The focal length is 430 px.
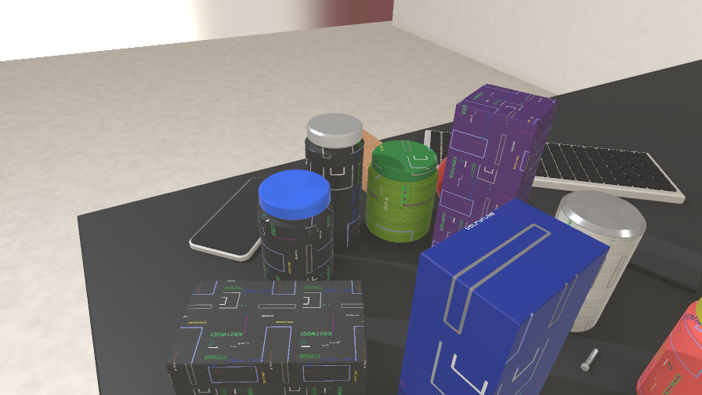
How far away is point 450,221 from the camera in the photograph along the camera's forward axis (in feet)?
1.393

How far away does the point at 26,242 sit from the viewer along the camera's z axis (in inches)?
69.30

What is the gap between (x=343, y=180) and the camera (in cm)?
43.4

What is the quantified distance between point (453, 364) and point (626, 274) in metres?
0.334

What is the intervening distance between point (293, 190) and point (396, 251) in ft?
0.533

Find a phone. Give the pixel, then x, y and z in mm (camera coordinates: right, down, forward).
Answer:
(233,226), at (-140, 35, 507)

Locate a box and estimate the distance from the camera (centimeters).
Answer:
(272, 339), 30.1 centimeters

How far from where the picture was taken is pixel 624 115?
85.2 centimetres

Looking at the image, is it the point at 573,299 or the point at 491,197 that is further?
the point at 491,197

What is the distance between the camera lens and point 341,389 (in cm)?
30.7

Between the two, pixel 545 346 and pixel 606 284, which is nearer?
pixel 545 346

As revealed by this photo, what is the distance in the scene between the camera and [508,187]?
371 mm

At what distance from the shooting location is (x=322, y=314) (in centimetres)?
32.1

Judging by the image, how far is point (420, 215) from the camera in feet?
1.580

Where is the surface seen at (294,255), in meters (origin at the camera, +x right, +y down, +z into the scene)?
(-0.052, 0.053, 0.394)

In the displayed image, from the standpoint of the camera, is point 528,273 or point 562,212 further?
point 562,212

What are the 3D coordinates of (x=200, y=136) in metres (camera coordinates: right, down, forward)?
(-0.918, -0.369, 2.604)

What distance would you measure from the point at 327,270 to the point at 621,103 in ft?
2.678

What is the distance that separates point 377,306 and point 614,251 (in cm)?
21.2

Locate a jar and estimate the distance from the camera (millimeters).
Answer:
[296, 226], 377 millimeters
